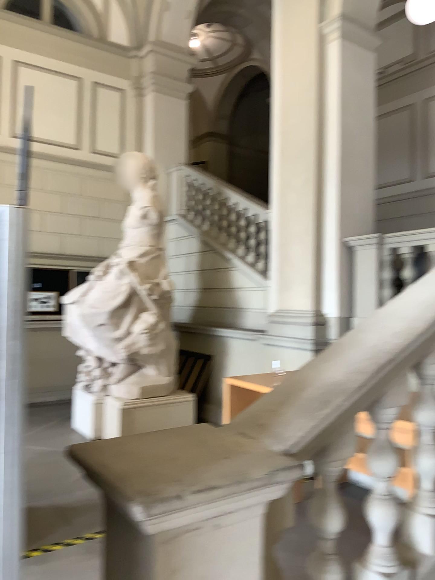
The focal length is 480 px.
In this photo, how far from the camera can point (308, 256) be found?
497 cm

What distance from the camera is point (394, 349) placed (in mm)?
1520

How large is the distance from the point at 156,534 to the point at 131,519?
0.09 meters

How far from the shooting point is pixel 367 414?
1.56 metres

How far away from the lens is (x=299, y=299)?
4.95 m

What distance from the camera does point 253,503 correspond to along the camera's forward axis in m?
1.13

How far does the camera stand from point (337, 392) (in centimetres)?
142

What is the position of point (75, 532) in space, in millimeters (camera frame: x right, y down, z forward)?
(-1002, 1758, 3416)

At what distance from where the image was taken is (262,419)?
141 cm

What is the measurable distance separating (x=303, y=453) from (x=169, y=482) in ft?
1.61

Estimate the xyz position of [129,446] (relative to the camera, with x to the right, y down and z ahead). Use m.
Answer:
(-0.23, 0.42, 1.25)

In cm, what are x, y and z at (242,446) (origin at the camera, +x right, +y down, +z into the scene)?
(7, 42, 125)

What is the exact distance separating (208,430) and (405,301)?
94 cm

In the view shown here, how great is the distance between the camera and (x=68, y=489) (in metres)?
3.98

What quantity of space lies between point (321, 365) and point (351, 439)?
0.25 metres

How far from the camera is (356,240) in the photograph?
190 inches
